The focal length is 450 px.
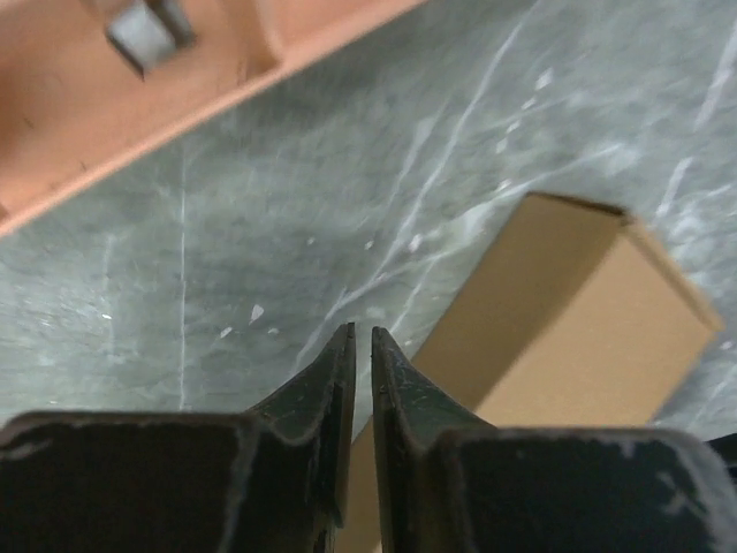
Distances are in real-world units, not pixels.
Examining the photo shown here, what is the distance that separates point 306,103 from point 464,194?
0.07 m

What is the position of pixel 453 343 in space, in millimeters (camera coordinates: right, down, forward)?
(35, 26, 183)

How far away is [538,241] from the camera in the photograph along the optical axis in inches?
6.81

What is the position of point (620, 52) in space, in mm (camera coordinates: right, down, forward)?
(106, -95, 186)

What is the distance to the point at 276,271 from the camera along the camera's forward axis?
163 millimetres

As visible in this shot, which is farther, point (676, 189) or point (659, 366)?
point (676, 189)

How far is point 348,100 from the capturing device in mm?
152

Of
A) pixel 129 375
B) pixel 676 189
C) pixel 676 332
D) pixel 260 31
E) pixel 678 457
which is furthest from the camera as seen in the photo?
pixel 676 189

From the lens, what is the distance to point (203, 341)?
16.2cm

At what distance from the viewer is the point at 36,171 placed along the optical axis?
11.9 cm

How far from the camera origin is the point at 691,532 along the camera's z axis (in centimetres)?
3.4

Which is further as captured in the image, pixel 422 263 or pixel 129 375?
pixel 422 263

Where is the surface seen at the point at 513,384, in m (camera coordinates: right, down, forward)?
(0.050, 0.036, 0.155)

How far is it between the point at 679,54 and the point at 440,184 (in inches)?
5.08

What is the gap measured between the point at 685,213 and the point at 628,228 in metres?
0.12

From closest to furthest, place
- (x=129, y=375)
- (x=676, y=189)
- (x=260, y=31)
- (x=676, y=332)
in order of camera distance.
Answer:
(x=260, y=31) → (x=129, y=375) → (x=676, y=332) → (x=676, y=189)

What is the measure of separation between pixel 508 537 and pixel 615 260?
139mm

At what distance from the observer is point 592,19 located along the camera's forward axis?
0.18 meters

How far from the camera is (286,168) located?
0.15 m

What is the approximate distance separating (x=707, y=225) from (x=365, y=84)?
213mm

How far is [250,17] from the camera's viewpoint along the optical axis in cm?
10.7

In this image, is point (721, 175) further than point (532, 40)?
Yes
